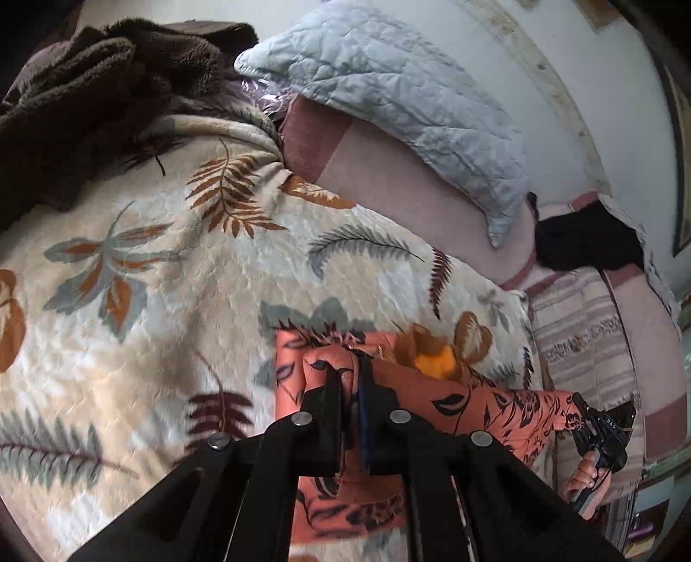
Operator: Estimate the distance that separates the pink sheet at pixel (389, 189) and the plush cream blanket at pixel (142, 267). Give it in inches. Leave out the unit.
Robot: 16.8
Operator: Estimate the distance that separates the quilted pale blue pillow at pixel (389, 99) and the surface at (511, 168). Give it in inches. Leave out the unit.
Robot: 11.1
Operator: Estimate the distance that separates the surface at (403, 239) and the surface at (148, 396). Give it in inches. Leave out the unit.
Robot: 18.4
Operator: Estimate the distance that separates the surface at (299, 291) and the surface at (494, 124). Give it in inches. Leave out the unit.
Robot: 20.0
